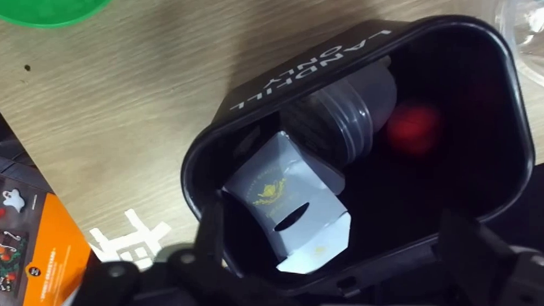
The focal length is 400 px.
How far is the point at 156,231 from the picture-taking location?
43.1 cm

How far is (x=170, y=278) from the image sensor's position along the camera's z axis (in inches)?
4.30

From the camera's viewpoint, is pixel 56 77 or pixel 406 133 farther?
pixel 56 77

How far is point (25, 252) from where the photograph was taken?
60.1 centimetres

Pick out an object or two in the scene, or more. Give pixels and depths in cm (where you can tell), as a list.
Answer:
- clear plastic cup [347, 120]
- pale grey box [276, 191]: 25.5 cm

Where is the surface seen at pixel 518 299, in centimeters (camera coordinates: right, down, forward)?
(5.6, 3.3, 9.1)

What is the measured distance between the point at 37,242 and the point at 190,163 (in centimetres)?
50.1

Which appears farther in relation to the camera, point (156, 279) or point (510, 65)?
point (510, 65)

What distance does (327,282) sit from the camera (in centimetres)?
24.1

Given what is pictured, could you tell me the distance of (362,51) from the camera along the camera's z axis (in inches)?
8.29

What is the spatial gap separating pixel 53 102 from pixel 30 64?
0.037 meters

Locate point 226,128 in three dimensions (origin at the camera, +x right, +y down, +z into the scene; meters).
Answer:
(-0.025, -0.013, 0.213)

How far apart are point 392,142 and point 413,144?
0.053 ft

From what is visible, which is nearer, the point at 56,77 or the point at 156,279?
the point at 156,279

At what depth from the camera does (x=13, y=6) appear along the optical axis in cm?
29.0

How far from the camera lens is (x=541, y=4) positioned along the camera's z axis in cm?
35.0

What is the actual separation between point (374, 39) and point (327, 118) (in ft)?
0.233

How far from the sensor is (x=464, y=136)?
28.1 centimetres
